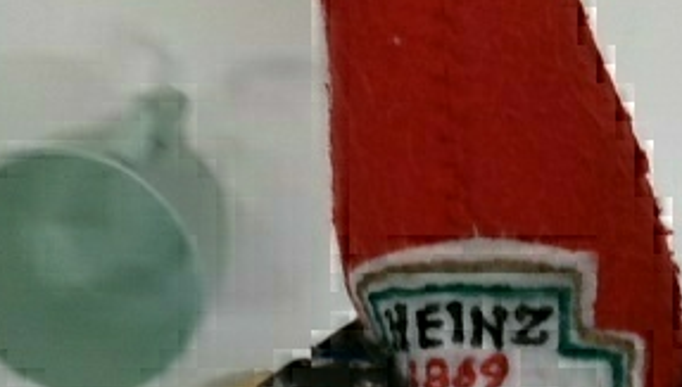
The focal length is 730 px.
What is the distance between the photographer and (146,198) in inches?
15.18

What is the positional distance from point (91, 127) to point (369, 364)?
30.2 centimetres

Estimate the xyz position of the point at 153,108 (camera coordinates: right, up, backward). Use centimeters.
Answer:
(-9.8, 4.5, -39.0)

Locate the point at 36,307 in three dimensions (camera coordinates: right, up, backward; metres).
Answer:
(-0.154, -0.058, -0.379)

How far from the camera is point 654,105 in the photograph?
0.390 m

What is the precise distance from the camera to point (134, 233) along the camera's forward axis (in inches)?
15.20

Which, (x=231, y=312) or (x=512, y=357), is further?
(x=231, y=312)

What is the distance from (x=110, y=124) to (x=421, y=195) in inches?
11.76

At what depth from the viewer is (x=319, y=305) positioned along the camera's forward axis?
1.238 feet

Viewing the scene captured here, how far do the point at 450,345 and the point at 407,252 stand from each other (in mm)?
17

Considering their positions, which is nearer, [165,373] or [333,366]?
[333,366]

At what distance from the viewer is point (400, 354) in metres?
0.123

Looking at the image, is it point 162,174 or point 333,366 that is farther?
point 162,174

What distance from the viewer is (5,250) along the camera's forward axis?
0.381m

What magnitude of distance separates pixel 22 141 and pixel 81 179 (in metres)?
0.036

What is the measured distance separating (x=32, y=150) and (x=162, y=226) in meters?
0.077

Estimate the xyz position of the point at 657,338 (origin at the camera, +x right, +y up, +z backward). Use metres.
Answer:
(0.055, -0.025, -0.125)

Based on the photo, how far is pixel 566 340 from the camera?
0.124 metres

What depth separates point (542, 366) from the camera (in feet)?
0.406

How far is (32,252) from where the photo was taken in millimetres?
384

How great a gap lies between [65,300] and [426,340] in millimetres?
303
